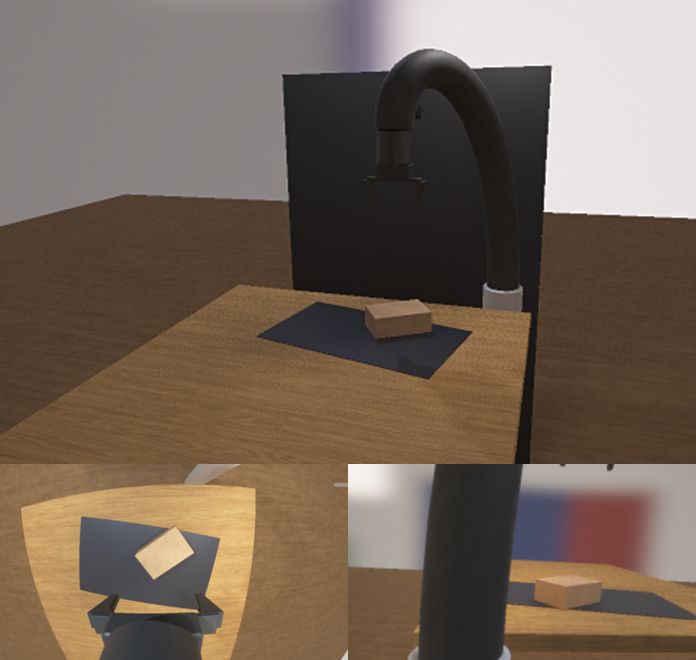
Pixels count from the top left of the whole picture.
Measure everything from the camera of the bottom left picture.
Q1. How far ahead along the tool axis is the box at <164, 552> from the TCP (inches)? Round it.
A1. roughly 8 in

